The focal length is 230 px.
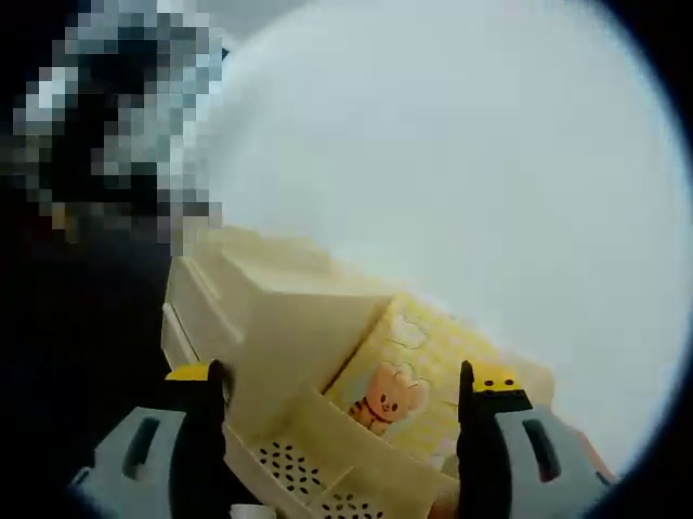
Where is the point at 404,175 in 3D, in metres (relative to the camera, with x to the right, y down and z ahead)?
(0.083, -0.115, 0.294)

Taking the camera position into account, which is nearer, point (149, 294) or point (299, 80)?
point (149, 294)

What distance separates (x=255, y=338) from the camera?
9.9 centimetres

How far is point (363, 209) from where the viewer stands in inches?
12.63

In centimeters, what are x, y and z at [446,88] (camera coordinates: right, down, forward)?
(16.8, -28.1, 26.9)

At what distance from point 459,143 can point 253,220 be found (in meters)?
0.406

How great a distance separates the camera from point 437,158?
27.1 centimetres

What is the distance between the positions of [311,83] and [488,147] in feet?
1.484

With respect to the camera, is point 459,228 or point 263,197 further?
point 263,197

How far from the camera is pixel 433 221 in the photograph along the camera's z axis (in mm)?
267

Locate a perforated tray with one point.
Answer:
[325,476]

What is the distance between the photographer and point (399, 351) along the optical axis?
17.4cm

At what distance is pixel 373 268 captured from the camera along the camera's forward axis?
30.1 centimetres

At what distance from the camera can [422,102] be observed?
29.0 centimetres

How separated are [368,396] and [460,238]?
0.200m

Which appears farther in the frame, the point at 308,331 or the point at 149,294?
the point at 149,294

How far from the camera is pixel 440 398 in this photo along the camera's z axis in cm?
13.9

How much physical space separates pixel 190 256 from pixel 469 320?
0.917 ft

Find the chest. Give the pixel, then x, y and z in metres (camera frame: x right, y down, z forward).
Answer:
(292, 324), at (-0.027, 0.035, 0.117)
